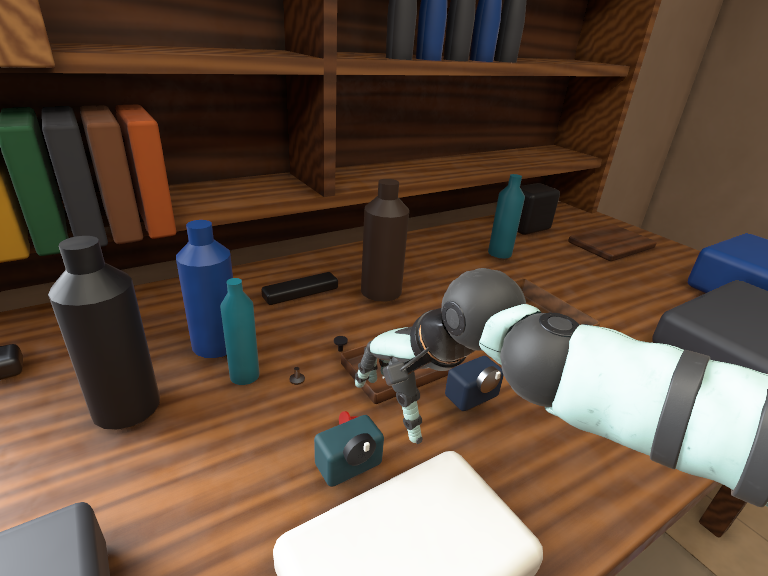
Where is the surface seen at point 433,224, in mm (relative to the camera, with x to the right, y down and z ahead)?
(185, -237, 1728)

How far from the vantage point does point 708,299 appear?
3.349 ft

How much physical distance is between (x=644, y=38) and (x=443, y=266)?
0.99m

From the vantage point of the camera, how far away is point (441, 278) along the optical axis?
121.8 cm

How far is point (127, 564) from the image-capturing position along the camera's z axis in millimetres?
548

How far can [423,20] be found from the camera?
110.2 centimetres

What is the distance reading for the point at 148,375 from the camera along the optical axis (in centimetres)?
71.5

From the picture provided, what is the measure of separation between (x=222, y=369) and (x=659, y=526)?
734 mm

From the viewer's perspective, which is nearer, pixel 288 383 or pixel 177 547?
pixel 177 547

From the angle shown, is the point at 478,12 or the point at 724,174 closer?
the point at 478,12

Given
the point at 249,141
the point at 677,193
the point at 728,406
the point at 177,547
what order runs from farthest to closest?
the point at 677,193
the point at 249,141
the point at 177,547
the point at 728,406

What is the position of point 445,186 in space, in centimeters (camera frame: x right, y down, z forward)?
(17.4, -28.7, 131.0)

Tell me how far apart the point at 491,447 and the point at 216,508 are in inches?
16.29

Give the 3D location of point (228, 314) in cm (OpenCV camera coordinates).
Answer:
(-25.0, 4.3, 74.3)

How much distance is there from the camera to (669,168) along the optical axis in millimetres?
2410

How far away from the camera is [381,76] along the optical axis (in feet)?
4.24

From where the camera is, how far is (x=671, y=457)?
0.29m

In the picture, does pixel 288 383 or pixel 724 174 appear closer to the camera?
pixel 288 383

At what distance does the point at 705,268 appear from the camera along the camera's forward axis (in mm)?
1210

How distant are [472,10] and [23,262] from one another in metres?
1.20

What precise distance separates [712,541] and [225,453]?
1.67 m

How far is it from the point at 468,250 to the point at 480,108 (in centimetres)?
51.1

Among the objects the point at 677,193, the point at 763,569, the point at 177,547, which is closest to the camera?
the point at 177,547
